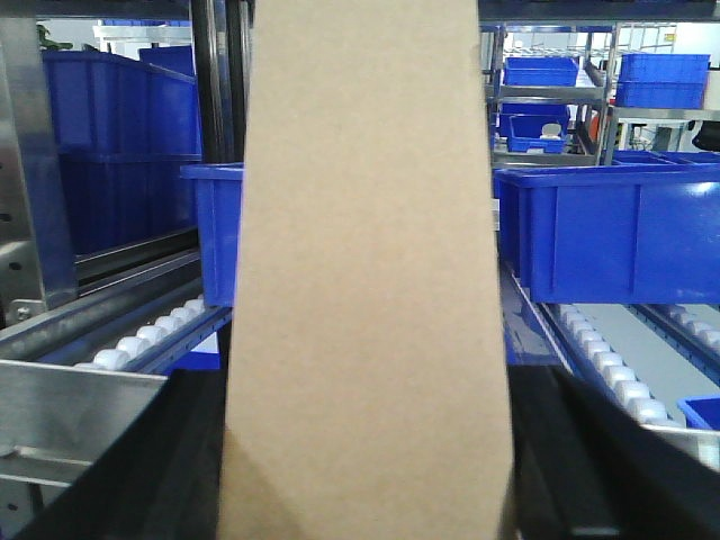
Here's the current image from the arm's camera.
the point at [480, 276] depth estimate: 9.2 cm
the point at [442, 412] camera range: 8.9 cm
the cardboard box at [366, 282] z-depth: 9.2 cm
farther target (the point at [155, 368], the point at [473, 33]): The point at [155, 368]
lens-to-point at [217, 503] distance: 8.9 cm
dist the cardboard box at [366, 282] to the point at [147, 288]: 68.9 cm
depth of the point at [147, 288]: 72.1 cm
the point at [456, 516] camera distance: 8.8 cm
